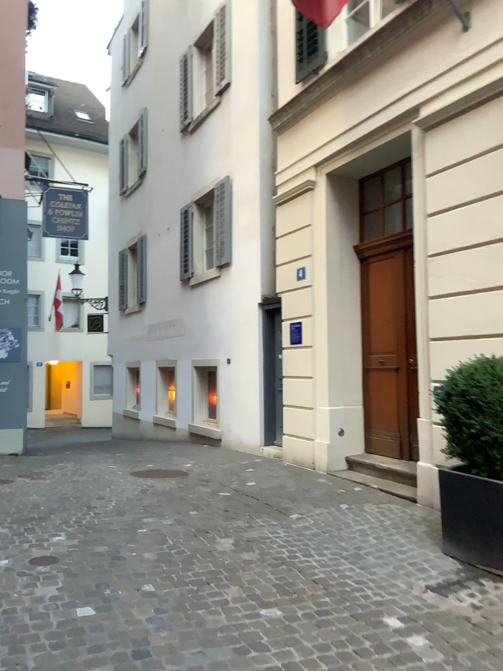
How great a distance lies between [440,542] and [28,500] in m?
3.48

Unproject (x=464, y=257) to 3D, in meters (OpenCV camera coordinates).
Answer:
(1.82, -0.61, 4.76)

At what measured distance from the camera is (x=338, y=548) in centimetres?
403

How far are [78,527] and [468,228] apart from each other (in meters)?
3.94

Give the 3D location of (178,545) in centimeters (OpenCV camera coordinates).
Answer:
(-51, 153, 393)

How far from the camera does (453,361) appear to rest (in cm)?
482

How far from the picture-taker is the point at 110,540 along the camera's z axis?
394 cm

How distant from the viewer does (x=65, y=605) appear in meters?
2.88

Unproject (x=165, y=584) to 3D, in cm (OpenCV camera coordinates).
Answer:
(-49, 148, 323)

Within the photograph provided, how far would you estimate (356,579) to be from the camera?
347cm

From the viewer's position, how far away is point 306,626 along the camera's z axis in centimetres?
283

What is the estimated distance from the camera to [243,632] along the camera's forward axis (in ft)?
8.96

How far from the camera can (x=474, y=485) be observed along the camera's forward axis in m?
3.67

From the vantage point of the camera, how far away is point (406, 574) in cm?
359
